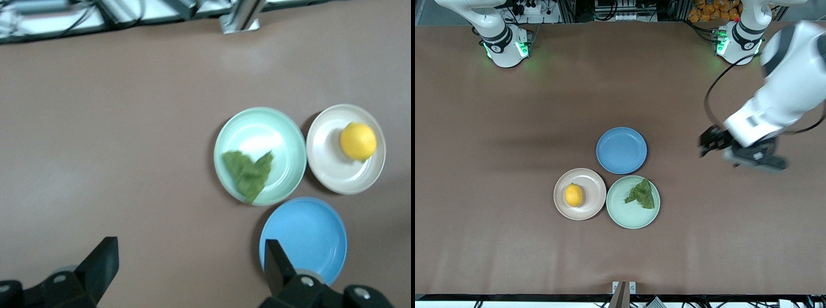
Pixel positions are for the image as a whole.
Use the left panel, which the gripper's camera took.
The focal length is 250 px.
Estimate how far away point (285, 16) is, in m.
0.578
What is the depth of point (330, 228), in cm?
53.7
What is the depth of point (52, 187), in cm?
47.3
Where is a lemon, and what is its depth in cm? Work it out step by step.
Position in the image: (358, 140)
Opposite edges: (358, 122), (358, 160)
Size in pixels = 160 − 122 = 38 px
True size ≈ 8.3 cm
Depth = focal length × true size / size in pixels = 250 × 8.3 / 38 = 54.6 cm
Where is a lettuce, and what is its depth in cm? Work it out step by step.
Position in the image: (247, 173)
Opposite edges: (246, 201), (247, 154)
Size in pixels = √((247 − 246)² + (201 − 154)²) = 47 px
True size ≈ 9.6 cm
Depth = focal length × true size / size in pixels = 250 × 9.6 / 47 = 51.1 cm
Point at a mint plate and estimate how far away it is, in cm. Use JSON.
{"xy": [282, 138], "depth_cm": 54.7}
